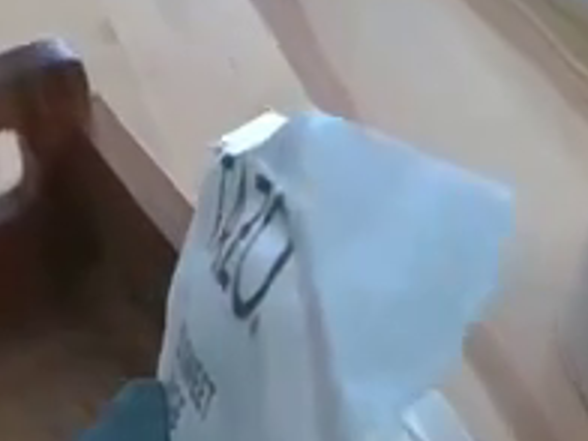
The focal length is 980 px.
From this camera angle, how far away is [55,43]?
6.95 inches

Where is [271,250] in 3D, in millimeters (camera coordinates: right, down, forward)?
(-2, 2, 70)

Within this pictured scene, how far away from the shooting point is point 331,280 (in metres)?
0.065

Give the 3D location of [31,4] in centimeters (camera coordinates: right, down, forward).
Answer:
(-8.4, -7.0, 30.4)

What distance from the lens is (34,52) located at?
17.4 cm

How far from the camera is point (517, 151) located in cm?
25.7

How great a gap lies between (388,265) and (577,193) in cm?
18.8

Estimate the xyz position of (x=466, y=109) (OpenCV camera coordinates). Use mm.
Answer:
(43, -29, 269)

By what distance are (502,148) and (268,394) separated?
0.199 metres

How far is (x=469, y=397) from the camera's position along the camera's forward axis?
0.667 ft

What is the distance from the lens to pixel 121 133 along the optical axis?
0.595 feet

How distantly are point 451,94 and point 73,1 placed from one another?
0.121 m

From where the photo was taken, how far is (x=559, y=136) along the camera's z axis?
26.1 centimetres

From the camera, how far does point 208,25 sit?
0.296m

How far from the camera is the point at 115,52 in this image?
0.937 feet

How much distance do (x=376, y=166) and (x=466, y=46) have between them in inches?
8.90

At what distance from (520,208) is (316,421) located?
18.7 cm
